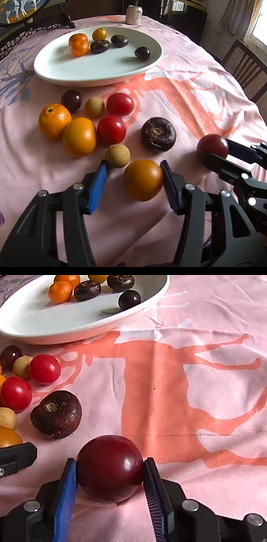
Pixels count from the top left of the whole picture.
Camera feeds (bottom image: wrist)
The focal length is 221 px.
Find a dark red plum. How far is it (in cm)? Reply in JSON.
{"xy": [109, 467], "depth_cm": 11.1}
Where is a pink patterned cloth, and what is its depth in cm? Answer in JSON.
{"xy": [240, 408], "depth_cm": 15.2}
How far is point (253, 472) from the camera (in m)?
0.117
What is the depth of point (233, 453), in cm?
12.9
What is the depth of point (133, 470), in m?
0.113
